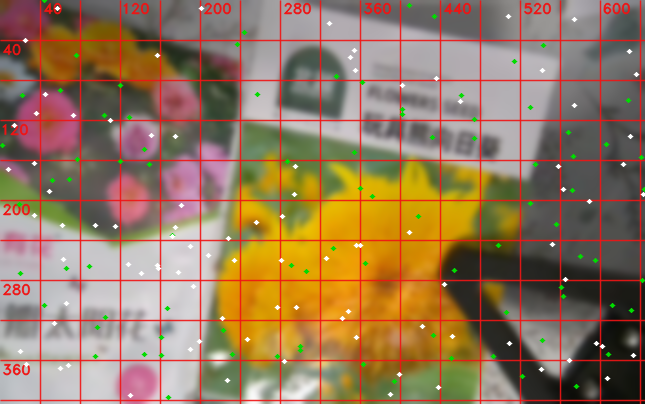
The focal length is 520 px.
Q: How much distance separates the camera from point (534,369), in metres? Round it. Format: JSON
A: {"value_m": 0.19}
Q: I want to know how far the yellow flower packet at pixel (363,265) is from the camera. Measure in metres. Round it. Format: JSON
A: {"value_m": 0.21}
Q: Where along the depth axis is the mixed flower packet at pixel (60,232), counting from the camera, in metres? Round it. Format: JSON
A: {"value_m": 0.18}
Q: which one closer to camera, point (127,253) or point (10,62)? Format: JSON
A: {"value": "point (10,62)"}
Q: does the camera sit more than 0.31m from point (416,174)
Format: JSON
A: {"value": false}
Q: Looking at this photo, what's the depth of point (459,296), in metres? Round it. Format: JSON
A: {"value_m": 0.20}
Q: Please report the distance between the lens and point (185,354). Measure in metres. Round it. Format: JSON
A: {"value_m": 0.20}
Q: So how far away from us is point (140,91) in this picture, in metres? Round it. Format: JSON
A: {"value_m": 0.18}
